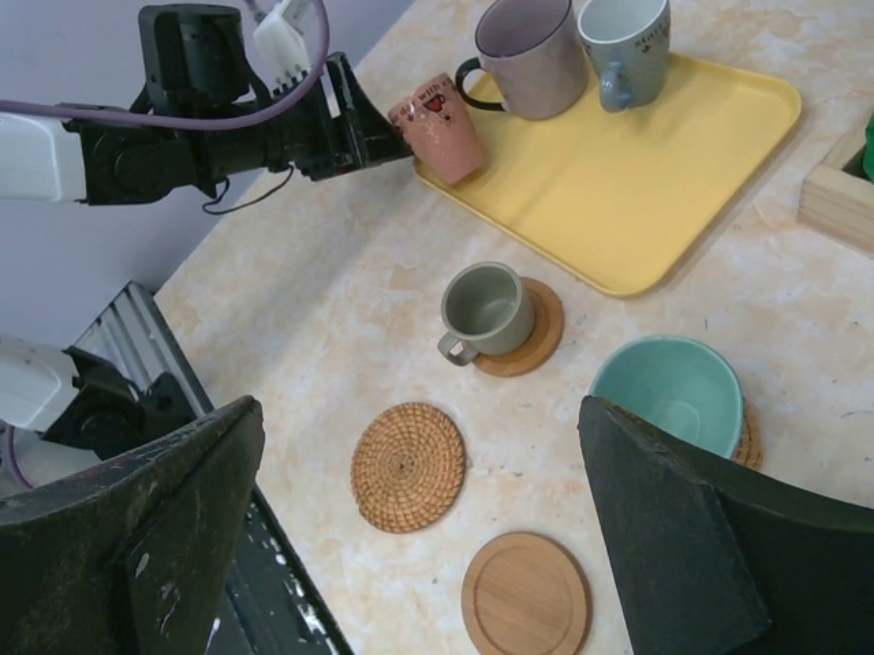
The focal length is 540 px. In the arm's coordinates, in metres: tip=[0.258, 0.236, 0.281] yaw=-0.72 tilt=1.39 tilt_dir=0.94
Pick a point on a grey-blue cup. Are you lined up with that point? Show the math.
Grey-blue cup: pixel (626, 33)
Going straight down, the gripper lands at: (599, 532)
Error right in the picture ≈ 0.091 m
Error up in the picture ≈ 0.380 m
Picture right, in the arm's axes = (cos(yaw), sin(yaw)) = (cos(-0.72), sin(-0.72)) = (0.752, -0.659)
Picture up, in the arm's axes = (-sin(yaw), cos(yaw)) = (0.659, 0.752)
Move = error right · picture right + error up · picture up = 0.091 · (0.752, -0.659) + 0.380 · (0.659, 0.752) = (0.319, 0.226) m
Goal = tip + move = (0.258, 0.236) + (0.319, 0.226) = (0.577, 0.462) m
Distance to move = √(0.319² + 0.226²) = 0.391 m
Lined up (within 0.02 m)? 0.391 ≥ 0.02, so no
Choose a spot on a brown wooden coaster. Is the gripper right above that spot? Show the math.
Brown wooden coaster: pixel (526, 606)
Going straight down, the gripper lands at: (599, 532)
Error right in the picture ≈ -0.054 m
Error up in the picture ≈ -0.045 m
Picture right, in the arm's axes = (cos(yaw), sin(yaw)) = (cos(-0.72), sin(-0.72)) = (0.752, -0.659)
Picture up, in the arm's axes = (-sin(yaw), cos(yaw)) = (0.659, 0.752)
Move = error right · picture right + error up · picture up = -0.054 · (0.752, -0.659) + (-0.045) · (0.659, 0.752) = (-0.070, 0.002) m
Goal = tip + move = (0.258, 0.236) + (-0.070, 0.002) = (0.188, 0.238) m
Distance to move = √((-0.070)² + 0.002²) = 0.070 m
Lined up (within 0.02 m)? 0.070 ≥ 0.02, so no
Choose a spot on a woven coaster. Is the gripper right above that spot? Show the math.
Woven coaster: pixel (407, 460)
Going straight down, the gripper lands at: (599, 532)
Error right in the picture ≈ -0.147 m
Error up in the picture ≈ 0.066 m
Picture right, in the arm's axes = (cos(yaw), sin(yaw)) = (cos(-0.72), sin(-0.72)) = (0.752, -0.659)
Picture up, in the arm's axes = (-sin(yaw), cos(yaw)) = (0.659, 0.752)
Move = error right · picture right + error up · picture up = -0.147 · (0.752, -0.659) + 0.066 · (0.659, 0.752) = (-0.067, 0.147) m
Goal = tip + move = (0.258, 0.236) + (-0.067, 0.147) = (0.191, 0.383) m
Distance to move = √((-0.067)² + 0.147²) = 0.162 m
Lined up (within 0.02 m)? 0.162 ≥ 0.02, so no
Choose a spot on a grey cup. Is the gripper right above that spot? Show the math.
Grey cup: pixel (486, 307)
Going straight down, the gripper lands at: (599, 532)
Error right in the picture ≈ -0.064 m
Error up in the picture ≈ 0.181 m
Picture right, in the arm's axes = (cos(yaw), sin(yaw)) = (cos(-0.72), sin(-0.72)) = (0.752, -0.659)
Picture up, in the arm's axes = (-sin(yaw), cos(yaw)) = (0.659, 0.752)
Move = error right · picture right + error up · picture up = -0.064 · (0.752, -0.659) + 0.181 · (0.659, 0.752) = (0.071, 0.178) m
Goal = tip + move = (0.258, 0.236) + (0.071, 0.178) = (0.329, 0.414) m
Distance to move = √(0.071² + 0.178²) = 0.192 m
Lined up (within 0.02 m)? 0.192 ≥ 0.02, so no
